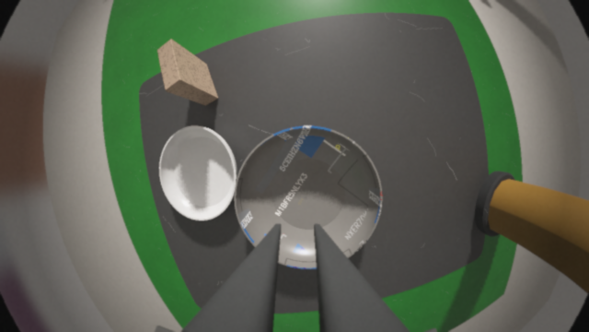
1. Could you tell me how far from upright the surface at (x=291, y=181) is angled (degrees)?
90 deg
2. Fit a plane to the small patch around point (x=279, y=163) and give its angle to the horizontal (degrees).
25 deg
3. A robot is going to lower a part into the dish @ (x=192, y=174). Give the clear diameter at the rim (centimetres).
9.5 cm
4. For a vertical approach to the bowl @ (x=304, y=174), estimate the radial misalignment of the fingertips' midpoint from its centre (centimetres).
0.7 cm
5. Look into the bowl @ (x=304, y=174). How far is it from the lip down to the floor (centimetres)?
3.1 cm
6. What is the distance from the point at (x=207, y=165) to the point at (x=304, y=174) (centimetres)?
10.4 cm
